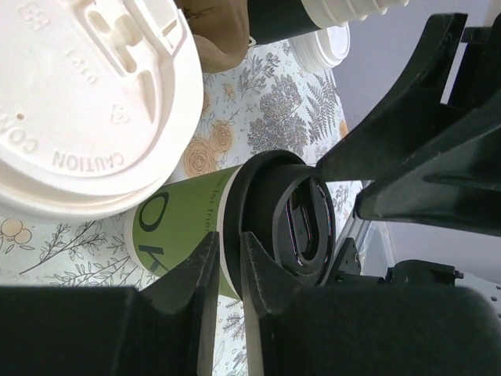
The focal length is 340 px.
What's the depth of the white lid @ (320,47) in this frame in millimeters? 431 mm
Sideways move to line up with the white lid @ (320,47), please. In millimeters, please. 111 mm right
